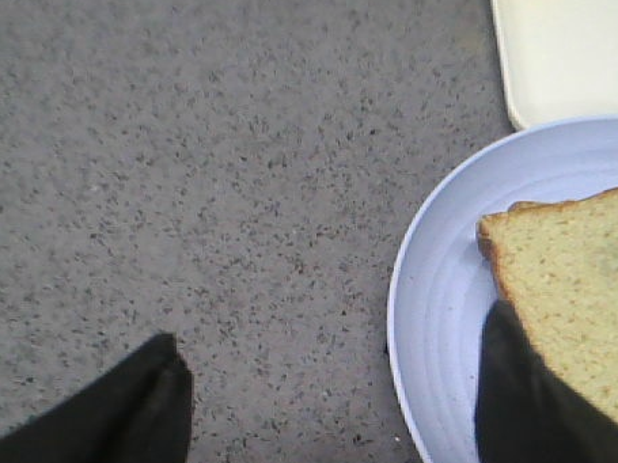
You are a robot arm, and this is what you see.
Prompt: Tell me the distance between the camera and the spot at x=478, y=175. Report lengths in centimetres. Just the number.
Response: 29.4

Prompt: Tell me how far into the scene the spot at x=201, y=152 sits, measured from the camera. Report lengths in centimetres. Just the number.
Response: 34.4

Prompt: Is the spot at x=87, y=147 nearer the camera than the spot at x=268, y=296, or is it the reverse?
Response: spot at x=268, y=296

